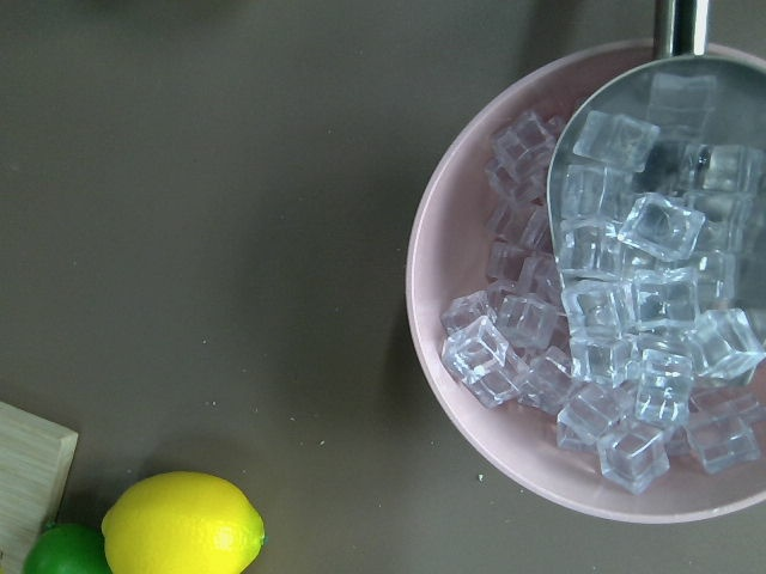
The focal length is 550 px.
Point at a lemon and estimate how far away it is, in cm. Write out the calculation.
Pixel: (180, 523)
Edge pixels: (103, 522), (262, 522)
Span in the image = 262 - 103 = 159 px
Physical span ≈ 8.9 cm
Distance = focal length × physical span / span in the image = 550 × 8.9 / 159 = 30.8 cm
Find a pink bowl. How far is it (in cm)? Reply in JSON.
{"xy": [515, 435], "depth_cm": 27.7}
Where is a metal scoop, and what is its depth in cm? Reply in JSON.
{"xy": [737, 118], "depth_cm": 22.7}
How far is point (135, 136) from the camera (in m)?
0.357
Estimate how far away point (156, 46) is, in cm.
35.3
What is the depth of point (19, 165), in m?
0.366
